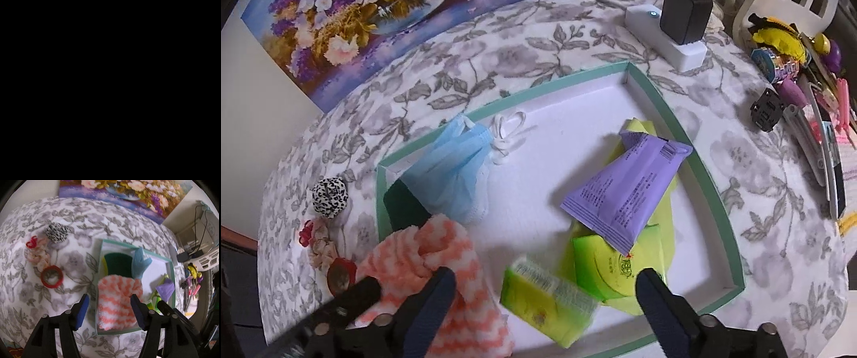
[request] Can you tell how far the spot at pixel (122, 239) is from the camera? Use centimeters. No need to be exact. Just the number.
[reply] 25
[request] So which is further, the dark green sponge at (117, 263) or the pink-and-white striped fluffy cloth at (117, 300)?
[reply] dark green sponge
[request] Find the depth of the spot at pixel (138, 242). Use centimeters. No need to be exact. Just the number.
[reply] 27
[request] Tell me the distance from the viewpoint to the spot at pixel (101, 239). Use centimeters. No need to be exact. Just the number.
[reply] 23
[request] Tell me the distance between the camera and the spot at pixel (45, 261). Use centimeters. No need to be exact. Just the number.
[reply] 16
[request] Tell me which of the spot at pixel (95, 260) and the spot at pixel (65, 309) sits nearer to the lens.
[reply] spot at pixel (65, 309)
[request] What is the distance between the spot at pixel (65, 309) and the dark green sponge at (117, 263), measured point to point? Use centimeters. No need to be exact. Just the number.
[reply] 16
